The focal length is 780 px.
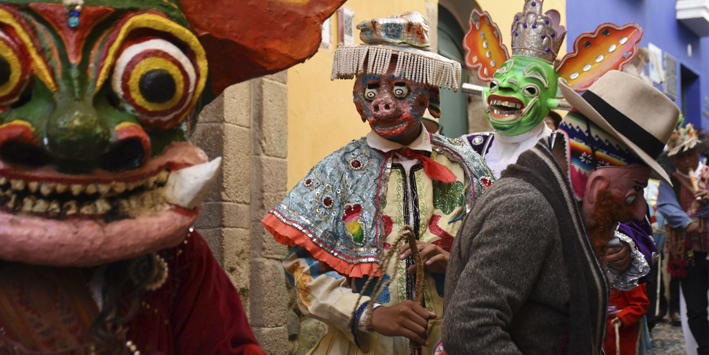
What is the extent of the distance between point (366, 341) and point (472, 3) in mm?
5957

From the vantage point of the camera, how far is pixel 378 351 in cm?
300

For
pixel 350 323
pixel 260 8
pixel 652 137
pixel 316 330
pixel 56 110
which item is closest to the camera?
pixel 56 110

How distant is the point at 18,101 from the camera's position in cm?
158

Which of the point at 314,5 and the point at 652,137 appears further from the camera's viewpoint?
the point at 652,137

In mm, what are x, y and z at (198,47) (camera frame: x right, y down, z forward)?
(-350, -291, 1754)

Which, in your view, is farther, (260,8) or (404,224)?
(404,224)

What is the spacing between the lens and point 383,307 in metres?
2.84

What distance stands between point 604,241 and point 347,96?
3539 millimetres

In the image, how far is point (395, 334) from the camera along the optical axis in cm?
276

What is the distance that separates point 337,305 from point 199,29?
1321 mm

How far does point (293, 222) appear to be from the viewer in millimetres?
2967

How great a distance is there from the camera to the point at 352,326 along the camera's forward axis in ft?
9.36

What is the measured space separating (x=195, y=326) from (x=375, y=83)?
1.51 meters

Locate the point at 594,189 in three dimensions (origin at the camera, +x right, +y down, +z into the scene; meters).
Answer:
(0.72, 0.04, 2.35)

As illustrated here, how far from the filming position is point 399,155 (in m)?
3.23

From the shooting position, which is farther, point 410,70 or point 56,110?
point 410,70

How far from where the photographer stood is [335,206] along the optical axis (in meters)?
3.05

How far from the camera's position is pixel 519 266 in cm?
213

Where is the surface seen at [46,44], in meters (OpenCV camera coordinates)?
(-0.62, -0.27, 1.58)

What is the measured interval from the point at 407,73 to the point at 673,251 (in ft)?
16.1

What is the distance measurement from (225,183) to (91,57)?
272cm

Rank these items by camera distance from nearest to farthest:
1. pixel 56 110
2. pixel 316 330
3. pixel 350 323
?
pixel 56 110, pixel 350 323, pixel 316 330
